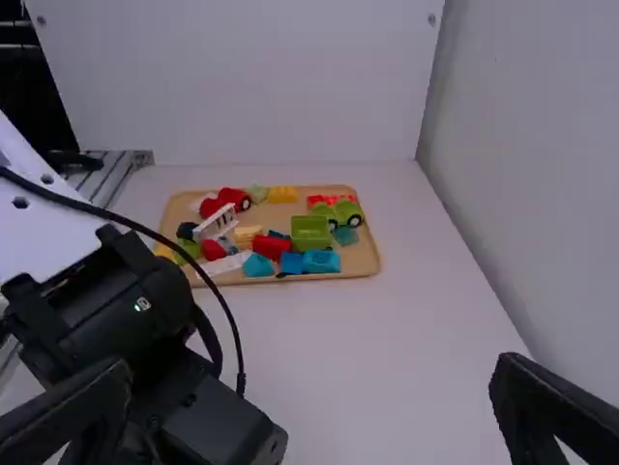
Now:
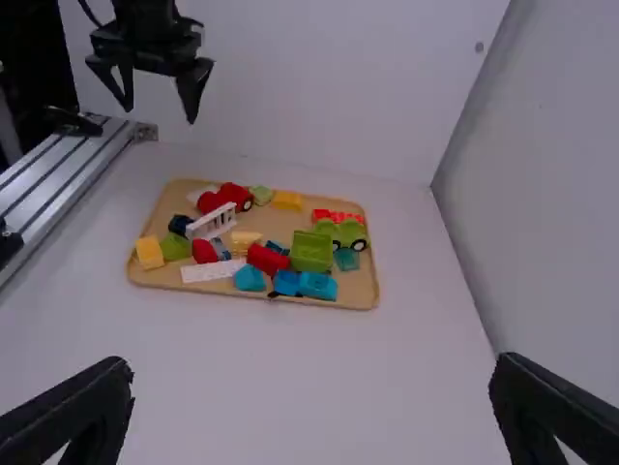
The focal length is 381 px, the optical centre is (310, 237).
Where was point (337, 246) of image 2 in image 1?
[334, 225]
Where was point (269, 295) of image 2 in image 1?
[277, 277]
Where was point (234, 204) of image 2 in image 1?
[233, 205]
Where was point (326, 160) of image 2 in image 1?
[313, 152]
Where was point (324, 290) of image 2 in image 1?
[328, 264]
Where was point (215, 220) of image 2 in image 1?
[218, 221]
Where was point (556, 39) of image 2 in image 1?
out of view
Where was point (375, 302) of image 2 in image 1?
[378, 267]
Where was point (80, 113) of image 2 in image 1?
[81, 152]
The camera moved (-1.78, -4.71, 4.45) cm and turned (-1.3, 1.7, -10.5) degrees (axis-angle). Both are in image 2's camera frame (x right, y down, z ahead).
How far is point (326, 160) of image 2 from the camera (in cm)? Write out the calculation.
In image 1: (313, 152)
Lens distortion: small
With the camera's turn undone = (313, 152) rotated by (1.3, -1.7, 10.5) degrees = (318, 144)
Parallax in y = 144 − 160 = -16 px
Pixels from centre = 144 − 237 = -93 px
Depth = (focal length × move down − pixels from centre × move ahead) ÷ parallax = (381 × (-4.71) − (-93) × 4.45) ÷ (-16) = (-1794.51 − (-413.85)) ÷ (-16) = -1380.66 ÷ (-16) = 86.3 cm
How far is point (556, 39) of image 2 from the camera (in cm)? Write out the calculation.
In image 1: out of view, so can't triangulate
Estimated depth ≈ 56.0 cm
